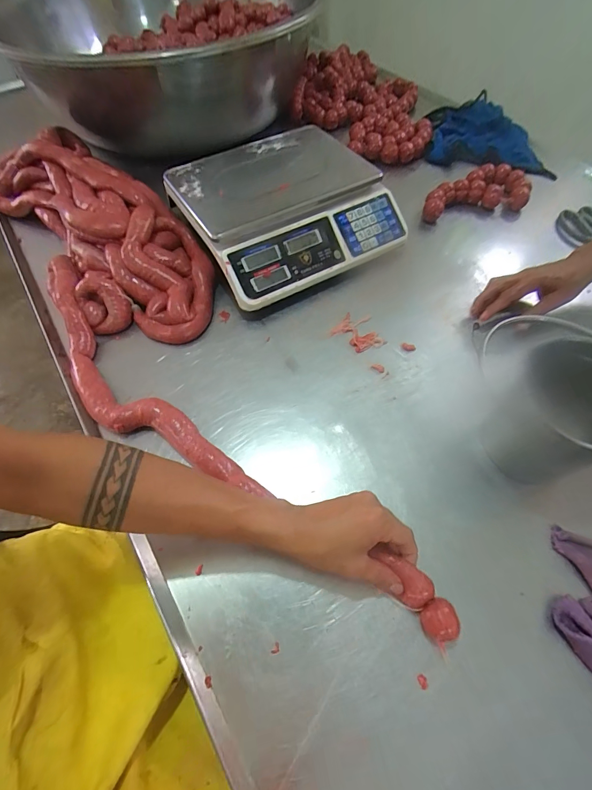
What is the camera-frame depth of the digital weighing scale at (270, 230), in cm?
66.0
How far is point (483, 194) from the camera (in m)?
0.704
